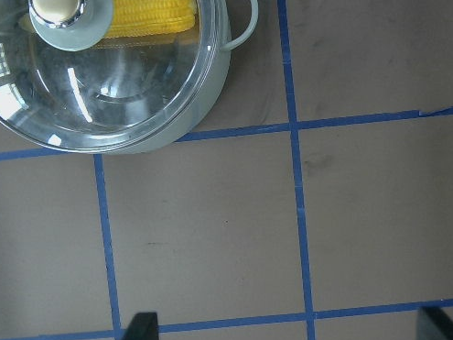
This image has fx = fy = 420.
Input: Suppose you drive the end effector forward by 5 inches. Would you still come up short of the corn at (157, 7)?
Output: Yes.
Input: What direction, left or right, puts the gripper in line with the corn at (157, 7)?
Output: Left.
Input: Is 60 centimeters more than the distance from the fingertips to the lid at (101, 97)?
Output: Yes.
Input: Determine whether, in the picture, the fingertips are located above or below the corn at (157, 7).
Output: Below.
